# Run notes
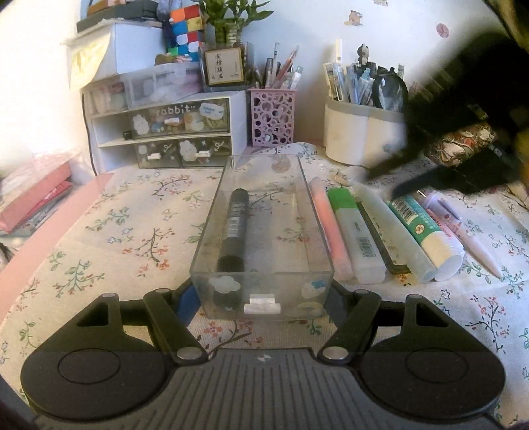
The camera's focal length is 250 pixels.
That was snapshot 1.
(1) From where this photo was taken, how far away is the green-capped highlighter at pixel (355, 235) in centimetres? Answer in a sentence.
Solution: The depth is 18.8 cm.
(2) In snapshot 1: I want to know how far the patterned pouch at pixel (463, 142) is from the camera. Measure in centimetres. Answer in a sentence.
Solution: I'd say 28.1 cm.
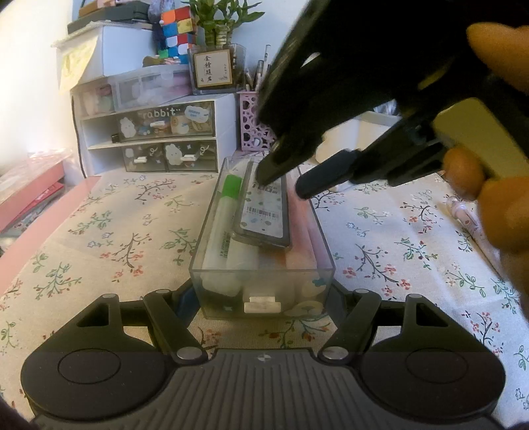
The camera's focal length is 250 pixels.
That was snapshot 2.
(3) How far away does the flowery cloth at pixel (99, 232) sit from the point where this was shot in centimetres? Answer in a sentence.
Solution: I'd estimate 20.5 cm.
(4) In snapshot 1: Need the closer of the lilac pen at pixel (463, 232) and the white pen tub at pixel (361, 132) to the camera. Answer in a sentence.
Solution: The lilac pen sits closer.
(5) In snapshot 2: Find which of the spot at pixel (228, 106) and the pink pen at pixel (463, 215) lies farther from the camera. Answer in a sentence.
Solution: The more distant is the spot at pixel (228, 106).
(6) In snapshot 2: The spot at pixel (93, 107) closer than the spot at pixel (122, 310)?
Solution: No
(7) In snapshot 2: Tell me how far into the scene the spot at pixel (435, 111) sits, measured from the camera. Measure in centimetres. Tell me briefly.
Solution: Maybe 6.5 cm.
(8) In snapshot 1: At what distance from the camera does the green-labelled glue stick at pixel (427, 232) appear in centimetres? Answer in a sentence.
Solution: The green-labelled glue stick at pixel (427, 232) sits about 17.0 cm away.
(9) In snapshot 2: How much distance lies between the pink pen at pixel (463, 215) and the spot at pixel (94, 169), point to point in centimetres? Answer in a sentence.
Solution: They're about 51.9 cm apart.
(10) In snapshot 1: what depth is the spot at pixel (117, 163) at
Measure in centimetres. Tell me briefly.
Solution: Estimated at 33.9 cm.
